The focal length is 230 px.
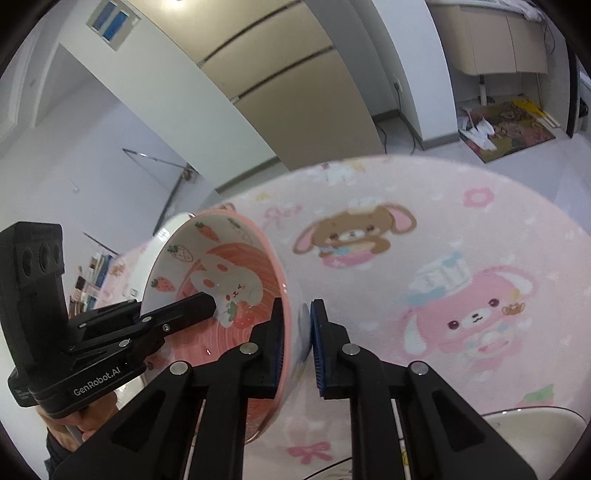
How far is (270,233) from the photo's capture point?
0.730ft

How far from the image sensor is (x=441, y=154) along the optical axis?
3.225ft

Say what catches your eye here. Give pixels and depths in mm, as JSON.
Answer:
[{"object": "tabletop", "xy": [462, 240], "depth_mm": 121}]

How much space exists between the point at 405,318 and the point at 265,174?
1810 mm

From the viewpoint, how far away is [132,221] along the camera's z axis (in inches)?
89.82

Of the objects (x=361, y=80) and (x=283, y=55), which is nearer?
(x=283, y=55)

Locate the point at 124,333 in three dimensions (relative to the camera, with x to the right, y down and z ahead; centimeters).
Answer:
(-9.5, 4.9, 9.4)

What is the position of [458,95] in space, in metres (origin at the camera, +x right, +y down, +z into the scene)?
(1.159, -1.067, 1.008)

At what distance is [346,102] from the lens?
83.7 centimetres

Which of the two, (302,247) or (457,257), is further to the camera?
(302,247)

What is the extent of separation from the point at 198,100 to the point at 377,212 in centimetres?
167.6

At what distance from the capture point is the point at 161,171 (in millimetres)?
2767

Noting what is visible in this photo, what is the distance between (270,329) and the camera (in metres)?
0.09

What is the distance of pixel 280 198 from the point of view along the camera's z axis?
242 millimetres

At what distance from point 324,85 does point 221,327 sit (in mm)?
982

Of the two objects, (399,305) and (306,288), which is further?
(306,288)

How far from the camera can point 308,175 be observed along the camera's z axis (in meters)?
0.24

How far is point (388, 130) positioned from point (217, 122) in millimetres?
1236
